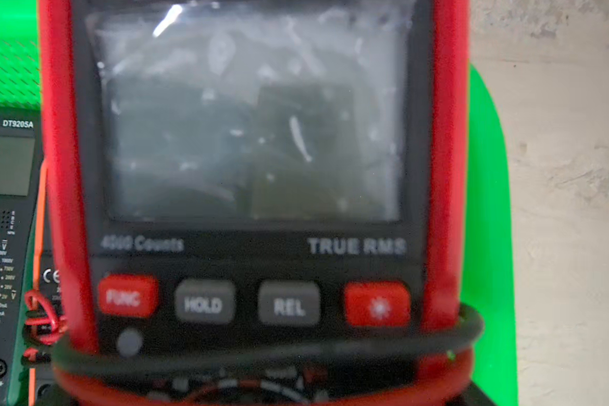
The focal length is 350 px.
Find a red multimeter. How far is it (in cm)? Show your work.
Location: (253, 46)
Edge pixels: (51, 190), (465, 181)
Span in the image = sqrt((465 - 51)**2 + (190 - 181)**2) = 414 px
Actual span ~ 8.1 cm
Distance = focal length * actual span / span in the image = 350 * 8.1 / 414 = 6.8 cm
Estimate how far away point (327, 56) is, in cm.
6.5
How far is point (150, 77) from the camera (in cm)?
6.8
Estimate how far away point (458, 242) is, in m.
0.066
